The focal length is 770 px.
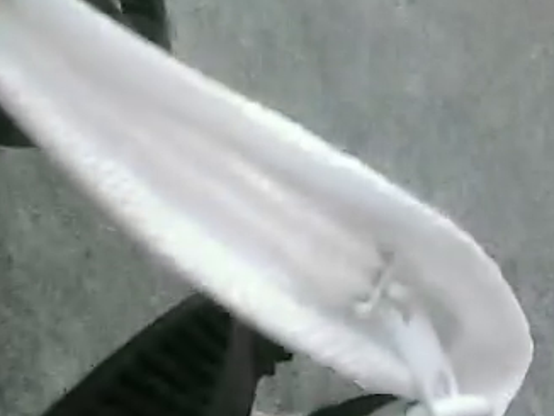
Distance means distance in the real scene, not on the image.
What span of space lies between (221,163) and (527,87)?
1.116 ft

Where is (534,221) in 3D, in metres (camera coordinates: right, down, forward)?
(0.133, 0.007, 0.391)

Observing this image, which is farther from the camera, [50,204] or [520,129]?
[520,129]

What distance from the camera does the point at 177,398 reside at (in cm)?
9.8

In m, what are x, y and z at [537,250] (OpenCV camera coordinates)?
(0.134, 0.022, 0.387)

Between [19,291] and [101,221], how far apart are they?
0.126 ft

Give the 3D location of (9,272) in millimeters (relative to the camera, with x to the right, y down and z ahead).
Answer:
(-96, 23, 293)

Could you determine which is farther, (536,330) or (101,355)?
(536,330)

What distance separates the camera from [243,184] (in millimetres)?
105

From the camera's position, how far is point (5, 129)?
0.12m

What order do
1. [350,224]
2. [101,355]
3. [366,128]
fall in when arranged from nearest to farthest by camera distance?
[350,224] < [101,355] < [366,128]

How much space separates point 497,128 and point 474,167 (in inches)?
1.10

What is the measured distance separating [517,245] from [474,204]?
0.03 m

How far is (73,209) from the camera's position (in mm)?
306

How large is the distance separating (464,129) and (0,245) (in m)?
0.22

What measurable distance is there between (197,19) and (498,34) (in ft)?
0.56

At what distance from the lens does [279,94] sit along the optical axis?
1.142 ft

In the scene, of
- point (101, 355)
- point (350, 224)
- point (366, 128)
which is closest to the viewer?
point (350, 224)

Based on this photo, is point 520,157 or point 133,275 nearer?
point 133,275

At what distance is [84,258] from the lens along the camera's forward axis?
303mm

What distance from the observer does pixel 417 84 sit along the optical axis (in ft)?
1.24

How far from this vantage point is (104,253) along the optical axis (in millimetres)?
306

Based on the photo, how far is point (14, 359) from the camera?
0.946 feet
